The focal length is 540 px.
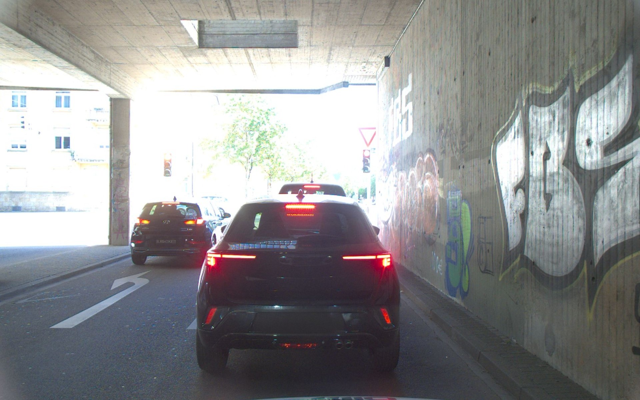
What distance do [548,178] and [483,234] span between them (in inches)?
74.5

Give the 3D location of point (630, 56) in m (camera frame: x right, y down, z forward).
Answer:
(2.09, -0.91, 3.68)

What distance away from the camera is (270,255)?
14.0 feet

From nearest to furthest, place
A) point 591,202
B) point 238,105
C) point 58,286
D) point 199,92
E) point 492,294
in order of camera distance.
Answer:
point 591,202 < point 492,294 < point 58,286 < point 199,92 < point 238,105

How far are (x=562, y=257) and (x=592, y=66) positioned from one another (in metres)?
1.53

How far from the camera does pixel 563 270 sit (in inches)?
181

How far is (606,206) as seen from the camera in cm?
398

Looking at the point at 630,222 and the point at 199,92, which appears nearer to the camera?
the point at 630,222

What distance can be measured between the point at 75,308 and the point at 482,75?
6.06 meters

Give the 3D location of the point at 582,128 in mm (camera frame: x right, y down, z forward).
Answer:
(2072, -526, 4328)

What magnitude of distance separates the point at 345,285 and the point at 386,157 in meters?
10.3

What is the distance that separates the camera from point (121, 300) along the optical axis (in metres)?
7.85

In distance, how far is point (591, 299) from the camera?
4.19 meters

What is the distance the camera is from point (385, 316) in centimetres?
438

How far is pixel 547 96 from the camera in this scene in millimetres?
4929

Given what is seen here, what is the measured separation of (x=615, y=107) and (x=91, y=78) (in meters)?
11.9

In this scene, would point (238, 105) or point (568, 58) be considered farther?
point (238, 105)

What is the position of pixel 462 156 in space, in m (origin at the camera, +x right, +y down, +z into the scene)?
(1.90, -0.54, 7.47)

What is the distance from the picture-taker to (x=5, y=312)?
698 centimetres

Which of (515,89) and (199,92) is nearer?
(515,89)

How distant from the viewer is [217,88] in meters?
17.0

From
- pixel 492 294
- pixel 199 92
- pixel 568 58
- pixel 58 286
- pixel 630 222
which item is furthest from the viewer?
pixel 199 92

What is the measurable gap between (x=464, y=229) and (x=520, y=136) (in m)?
2.10
